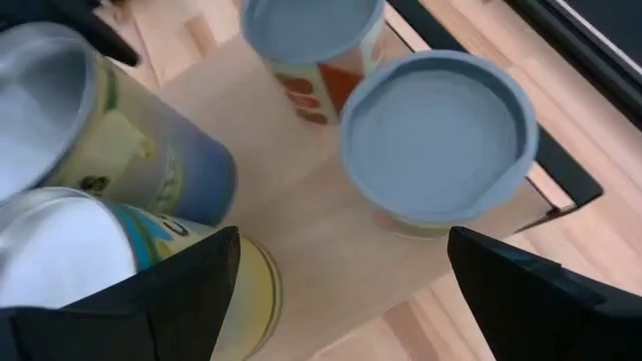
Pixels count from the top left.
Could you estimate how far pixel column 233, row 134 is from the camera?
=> about 20.2 centimetres
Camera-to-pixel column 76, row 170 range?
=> about 9.9 centimetres
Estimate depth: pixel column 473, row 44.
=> about 34.1 centimetres
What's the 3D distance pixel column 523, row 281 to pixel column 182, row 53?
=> about 46.7 centimetres
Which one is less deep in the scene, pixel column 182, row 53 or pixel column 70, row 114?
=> pixel column 70, row 114
